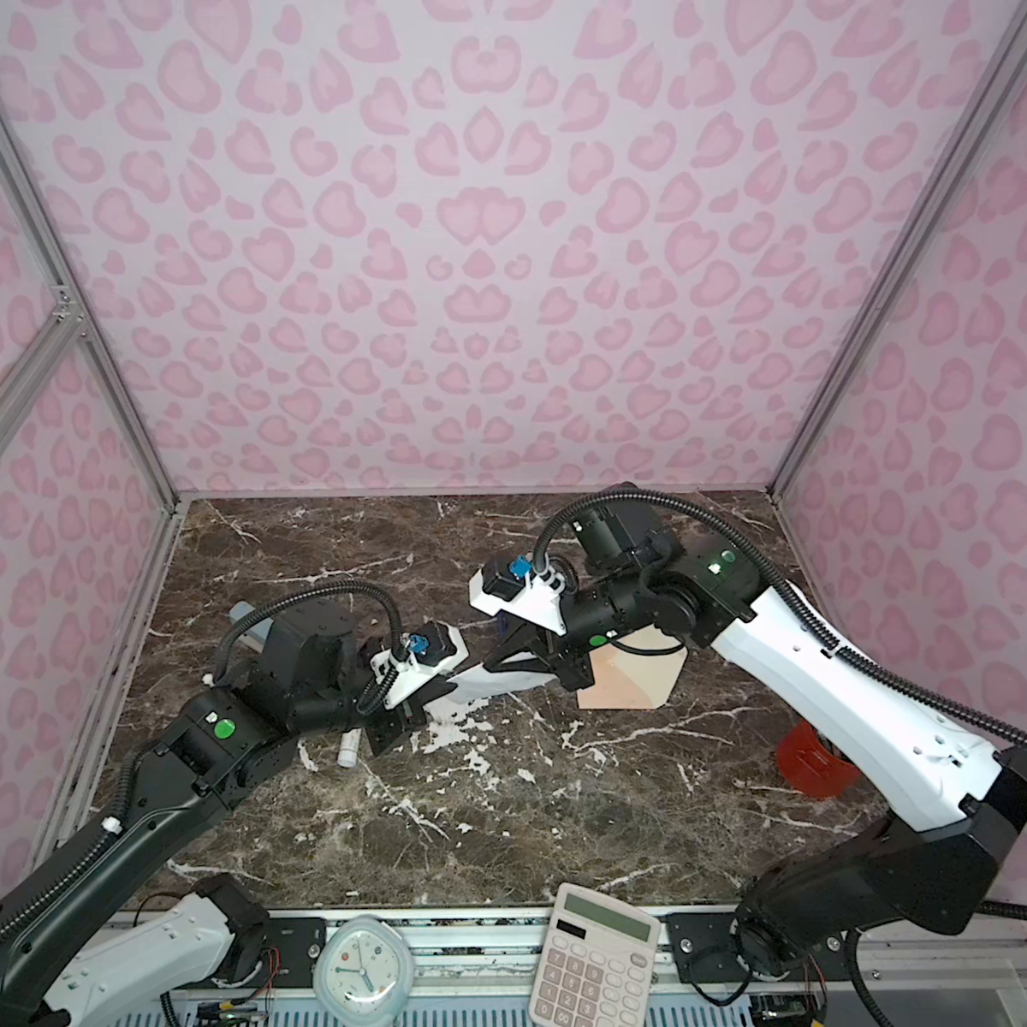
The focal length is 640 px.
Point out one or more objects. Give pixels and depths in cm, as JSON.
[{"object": "white calculator", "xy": [593, 944], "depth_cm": 73.2}, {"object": "white round clock", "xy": [364, 970], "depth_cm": 70.9}]
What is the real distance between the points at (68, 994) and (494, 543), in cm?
84.0
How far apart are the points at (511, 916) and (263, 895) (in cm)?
30.7
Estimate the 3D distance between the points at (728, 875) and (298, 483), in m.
0.952
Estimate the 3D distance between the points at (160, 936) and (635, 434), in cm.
101.7
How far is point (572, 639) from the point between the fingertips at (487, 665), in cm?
10.9
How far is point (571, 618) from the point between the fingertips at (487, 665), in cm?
11.7
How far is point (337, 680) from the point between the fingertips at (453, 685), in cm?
15.0
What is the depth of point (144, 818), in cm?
45.0
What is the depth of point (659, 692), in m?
0.954
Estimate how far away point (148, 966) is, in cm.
54.3
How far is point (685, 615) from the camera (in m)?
0.482
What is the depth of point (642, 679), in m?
0.969
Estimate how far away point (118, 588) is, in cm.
112.0
